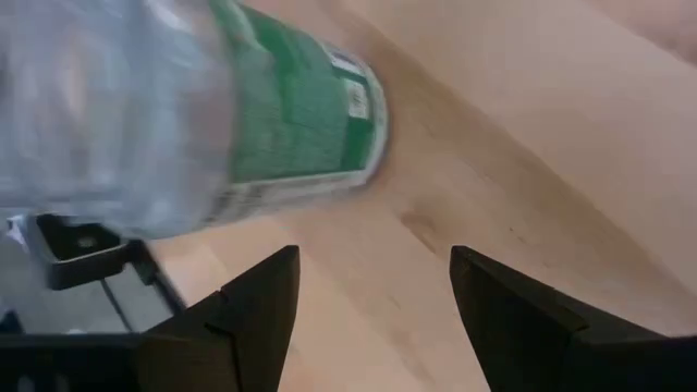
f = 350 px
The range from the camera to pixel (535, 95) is 0.115 m.
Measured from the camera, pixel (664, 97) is 0.098 m away.
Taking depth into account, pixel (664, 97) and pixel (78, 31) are 0.143 m apart.
